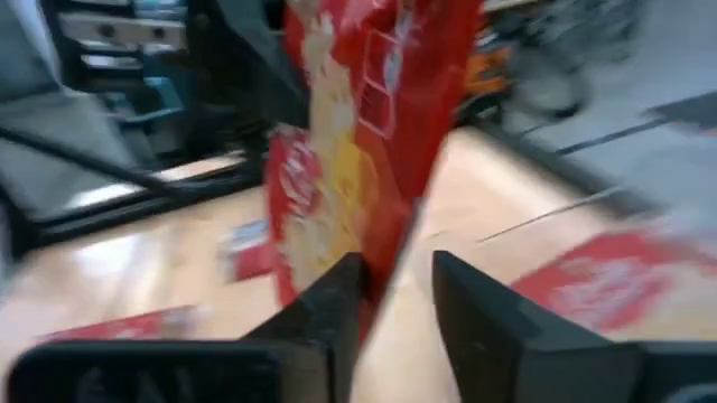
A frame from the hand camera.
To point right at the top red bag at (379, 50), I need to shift 0.5 cm left and 6.0 cm up.
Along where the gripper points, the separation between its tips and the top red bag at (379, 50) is 0.9 cm.
